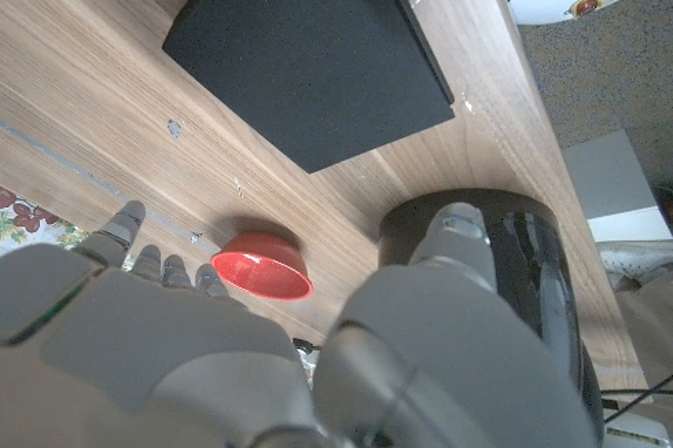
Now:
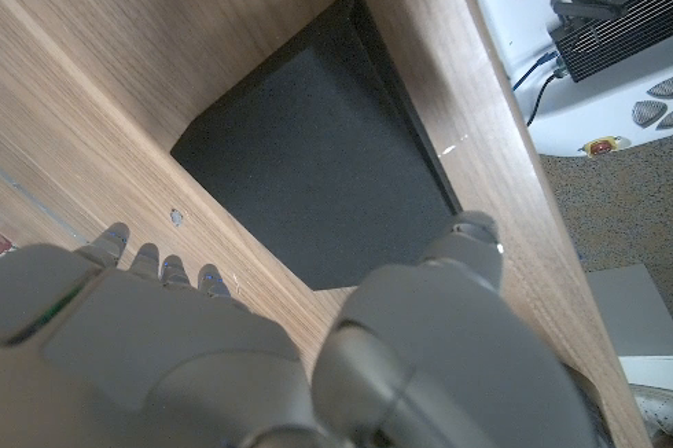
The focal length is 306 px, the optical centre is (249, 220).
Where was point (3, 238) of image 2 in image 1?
[7, 191]
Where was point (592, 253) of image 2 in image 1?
[576, 126]
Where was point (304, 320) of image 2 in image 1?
[303, 209]
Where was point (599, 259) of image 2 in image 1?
[582, 131]
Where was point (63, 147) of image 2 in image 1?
[51, 74]
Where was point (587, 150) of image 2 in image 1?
[573, 11]
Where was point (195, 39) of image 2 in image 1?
out of view
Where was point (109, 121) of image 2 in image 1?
[93, 33]
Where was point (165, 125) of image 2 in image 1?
[151, 27]
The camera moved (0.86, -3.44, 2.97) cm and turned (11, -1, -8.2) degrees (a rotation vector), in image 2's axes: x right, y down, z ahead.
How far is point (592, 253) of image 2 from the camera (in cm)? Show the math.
Match in image 1: (576, 126)
Lens distortion: small, but non-square pixels can throw off triangulation
Estimated depth ≈ 105.1 cm
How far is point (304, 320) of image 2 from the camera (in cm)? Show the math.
Match in image 1: (303, 209)
Lens distortion: small, but non-square pixels can throw off triangulation
Estimated depth ≈ 36.3 cm
